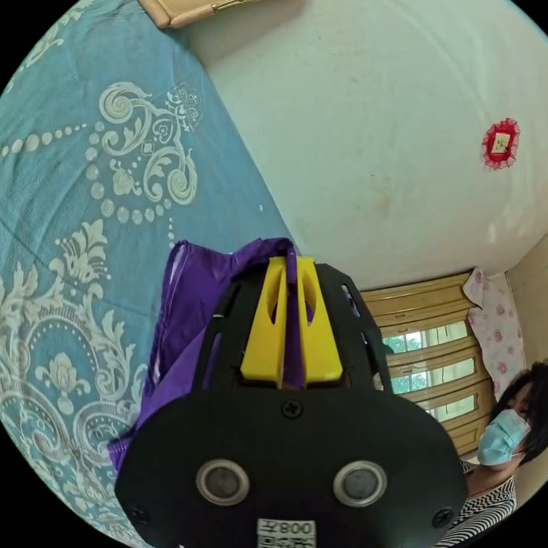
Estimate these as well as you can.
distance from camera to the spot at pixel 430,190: 83.9 cm
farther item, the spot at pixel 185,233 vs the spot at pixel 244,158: the spot at pixel 244,158
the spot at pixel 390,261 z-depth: 163.6 cm
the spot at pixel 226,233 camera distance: 55.6 cm
